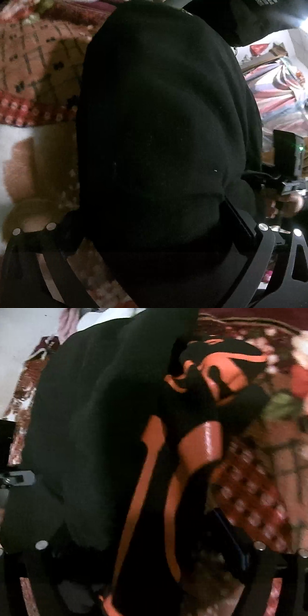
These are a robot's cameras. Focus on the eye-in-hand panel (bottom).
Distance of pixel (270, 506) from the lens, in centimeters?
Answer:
9.3 cm.
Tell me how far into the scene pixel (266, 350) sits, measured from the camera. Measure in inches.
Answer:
3.7 in.
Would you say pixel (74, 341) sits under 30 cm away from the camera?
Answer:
Yes.
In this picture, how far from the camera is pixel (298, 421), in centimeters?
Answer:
8.7 cm.
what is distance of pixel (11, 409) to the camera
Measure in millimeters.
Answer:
723 mm.
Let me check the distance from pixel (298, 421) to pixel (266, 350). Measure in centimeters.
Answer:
6.1 cm.
